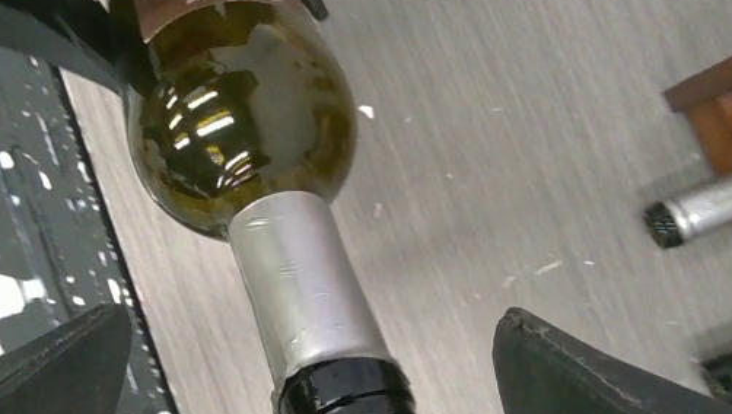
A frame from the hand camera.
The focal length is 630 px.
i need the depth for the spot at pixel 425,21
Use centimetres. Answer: Approximately 41.6 centimeters
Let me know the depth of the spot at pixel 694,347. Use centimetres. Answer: Approximately 40.1 centimeters
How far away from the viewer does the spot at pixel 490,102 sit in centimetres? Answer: Approximately 41.2 centimeters
